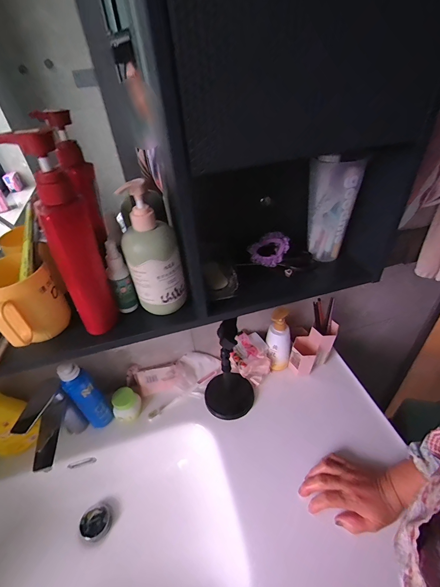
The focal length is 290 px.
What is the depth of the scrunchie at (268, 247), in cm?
51.5
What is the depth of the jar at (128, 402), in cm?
65.8
